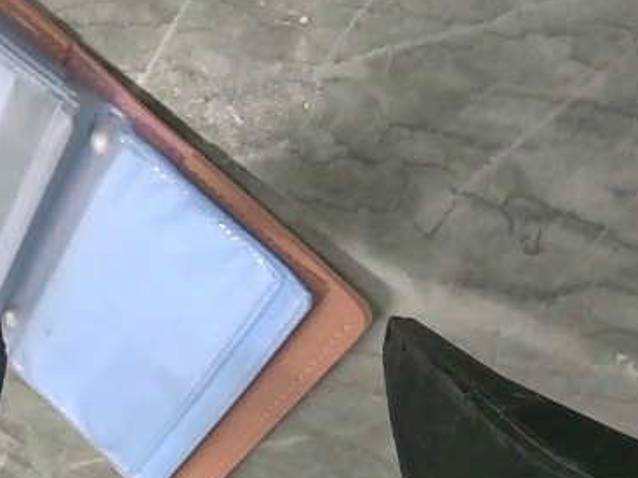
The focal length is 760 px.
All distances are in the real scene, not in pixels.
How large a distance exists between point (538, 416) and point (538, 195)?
71 mm

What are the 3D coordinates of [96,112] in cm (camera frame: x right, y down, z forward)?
(-5.6, -3.2, 18.4)

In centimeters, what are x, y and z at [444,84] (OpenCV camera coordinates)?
(2.5, -3.1, 15.7)

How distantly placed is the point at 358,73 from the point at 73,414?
13.6 centimetres

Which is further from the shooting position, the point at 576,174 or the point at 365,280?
the point at 365,280

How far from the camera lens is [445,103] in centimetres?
15.9

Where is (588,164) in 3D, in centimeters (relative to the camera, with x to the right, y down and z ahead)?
(5.1, -1.4, 15.3)

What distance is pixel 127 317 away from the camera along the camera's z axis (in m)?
0.20

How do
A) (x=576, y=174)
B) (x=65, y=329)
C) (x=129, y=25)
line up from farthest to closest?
(x=65, y=329) → (x=129, y=25) → (x=576, y=174)

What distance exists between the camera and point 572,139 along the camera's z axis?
0.15 metres

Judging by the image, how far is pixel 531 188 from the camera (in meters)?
0.16

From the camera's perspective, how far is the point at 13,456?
0.26 m

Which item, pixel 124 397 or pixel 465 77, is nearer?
pixel 465 77

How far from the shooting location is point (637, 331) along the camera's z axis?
0.531ft

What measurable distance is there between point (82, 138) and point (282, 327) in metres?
0.07

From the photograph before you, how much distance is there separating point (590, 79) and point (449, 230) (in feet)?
0.14

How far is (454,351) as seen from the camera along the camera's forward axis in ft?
0.41

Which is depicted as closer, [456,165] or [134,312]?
[456,165]

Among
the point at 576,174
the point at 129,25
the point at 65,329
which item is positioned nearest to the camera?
the point at 576,174

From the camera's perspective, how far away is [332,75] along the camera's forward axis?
0.542 feet

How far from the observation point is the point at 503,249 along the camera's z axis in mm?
165

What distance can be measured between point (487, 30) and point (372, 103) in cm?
2.7

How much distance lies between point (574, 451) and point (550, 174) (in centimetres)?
8.2
